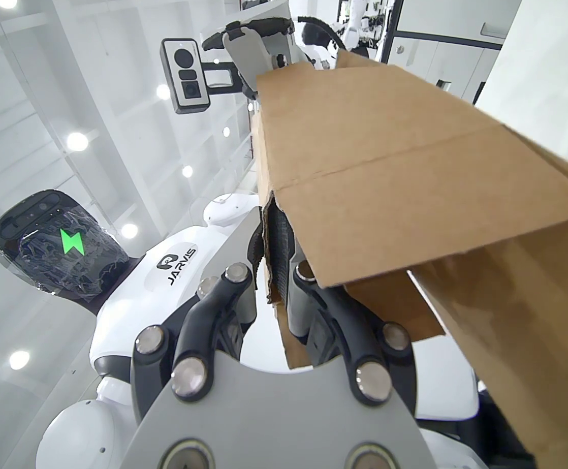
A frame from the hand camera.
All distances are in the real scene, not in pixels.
### Distance of pixel column 40, row 49 relative to pixel column 246, row 424?
roughly 5.18m

### What's the front-to-back distance from pixel column 437, row 78 to pixel column 40, row 49, relative to the camera?
roughly 2.28m

### What is the depth value of pixel column 79, row 69?
roughly 3.18m

